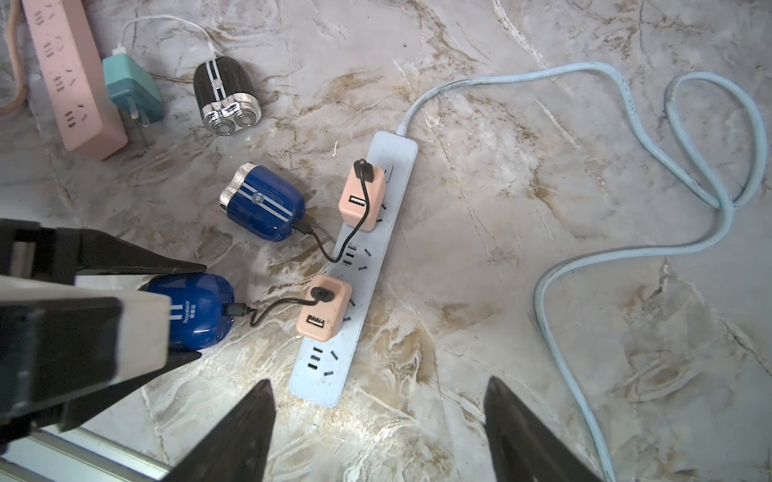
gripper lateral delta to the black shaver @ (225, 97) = 150 mm to the left
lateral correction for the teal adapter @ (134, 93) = left
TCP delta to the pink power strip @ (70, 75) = 315 mm to the left / 104 mm up / 248 mm forward
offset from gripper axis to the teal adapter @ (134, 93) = 241 mm to the left / 89 mm up
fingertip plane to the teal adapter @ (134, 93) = 228 mm
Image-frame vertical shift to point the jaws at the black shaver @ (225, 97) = up
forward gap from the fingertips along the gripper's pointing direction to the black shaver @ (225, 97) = 225 mm
